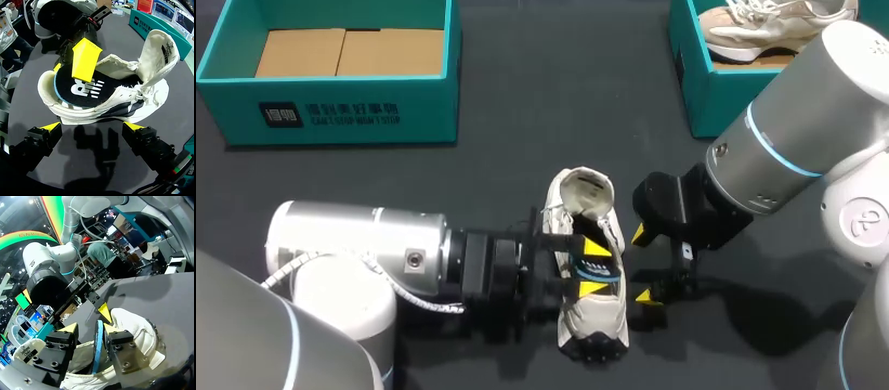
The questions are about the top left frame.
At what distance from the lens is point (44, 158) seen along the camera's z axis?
14.6 centimetres

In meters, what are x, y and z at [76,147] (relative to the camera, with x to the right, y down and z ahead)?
(-0.044, 0.113, 0.166)

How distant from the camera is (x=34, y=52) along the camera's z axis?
304 mm

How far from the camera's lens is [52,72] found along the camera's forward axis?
106 millimetres

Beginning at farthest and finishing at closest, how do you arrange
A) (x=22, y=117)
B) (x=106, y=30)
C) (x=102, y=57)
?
(x=106, y=30) > (x=102, y=57) > (x=22, y=117)

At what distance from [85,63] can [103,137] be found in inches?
6.24

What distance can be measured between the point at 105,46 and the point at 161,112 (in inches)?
11.85

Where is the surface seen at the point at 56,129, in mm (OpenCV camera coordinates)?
(-48, 41, 91)

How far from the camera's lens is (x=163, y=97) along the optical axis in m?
0.15

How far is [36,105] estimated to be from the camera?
0.20 meters

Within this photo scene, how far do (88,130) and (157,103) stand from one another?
0.17 m

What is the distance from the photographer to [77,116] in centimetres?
11.8

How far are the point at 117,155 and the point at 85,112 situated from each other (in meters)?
0.13

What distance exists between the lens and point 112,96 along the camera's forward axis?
0.10 metres

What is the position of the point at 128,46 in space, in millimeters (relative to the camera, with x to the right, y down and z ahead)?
(137, -212, 301)

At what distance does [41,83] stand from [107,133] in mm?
161

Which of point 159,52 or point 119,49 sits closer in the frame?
point 159,52

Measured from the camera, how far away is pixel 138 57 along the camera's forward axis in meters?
0.27

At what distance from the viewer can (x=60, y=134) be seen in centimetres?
10.1

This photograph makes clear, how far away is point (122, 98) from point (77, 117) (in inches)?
2.74

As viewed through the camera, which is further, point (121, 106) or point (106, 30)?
point (106, 30)

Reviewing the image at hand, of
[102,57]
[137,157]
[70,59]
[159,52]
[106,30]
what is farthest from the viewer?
[106,30]

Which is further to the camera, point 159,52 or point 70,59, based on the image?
point 70,59
